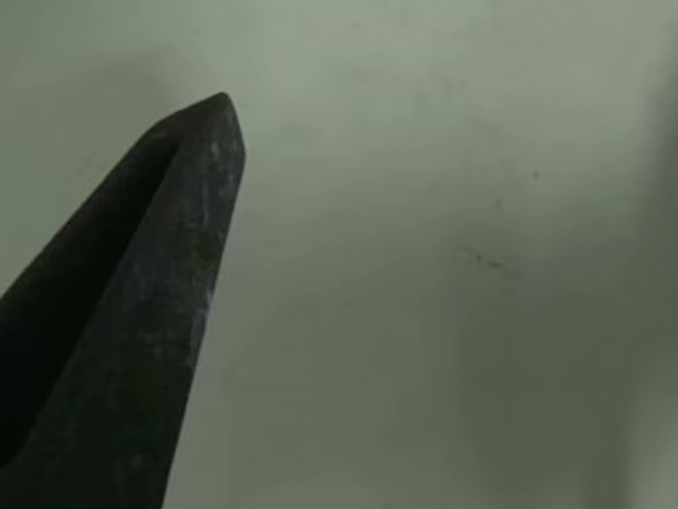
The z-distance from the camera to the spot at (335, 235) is 16.7 cm.
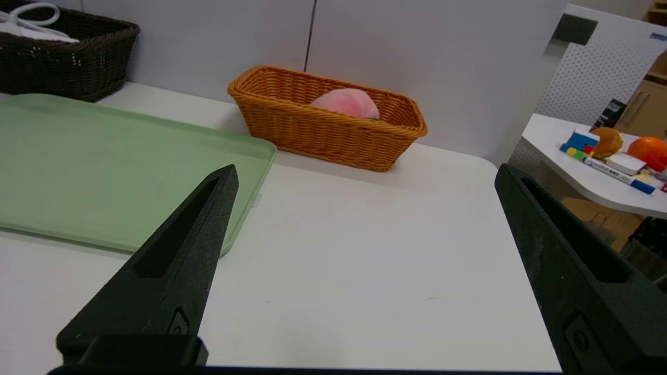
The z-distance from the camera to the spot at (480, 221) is 46.2 cm.
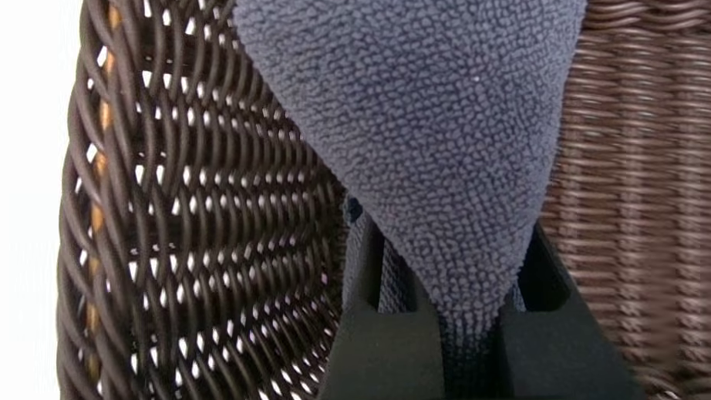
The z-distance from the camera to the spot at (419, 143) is 7.8 cm.
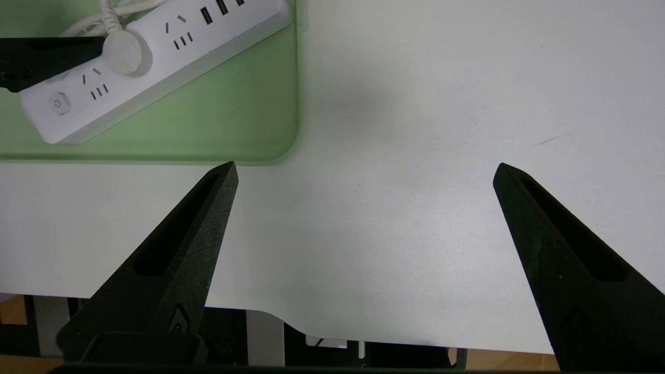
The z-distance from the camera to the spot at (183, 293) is 8.2 cm.
